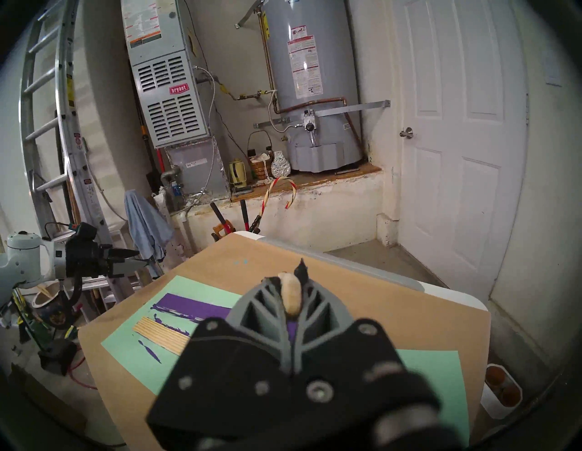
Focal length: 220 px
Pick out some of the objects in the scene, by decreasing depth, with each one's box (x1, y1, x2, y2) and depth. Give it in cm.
- wicker basket: [251, 152, 273, 180]; 175.2 cm
- gray water heater: [261, 0, 364, 172]; 131.3 cm
- blue cloth: [124, 190, 174, 261]; 115.7 cm
- white door: [393, 0, 526, 301]; 80.2 cm
- purple paper strip: [151, 293, 230, 323]; 40.6 cm
- wooden stick: [133, 317, 190, 356]; 34.3 cm
- green paper sheet: [102, 276, 469, 446]; 30.8 cm

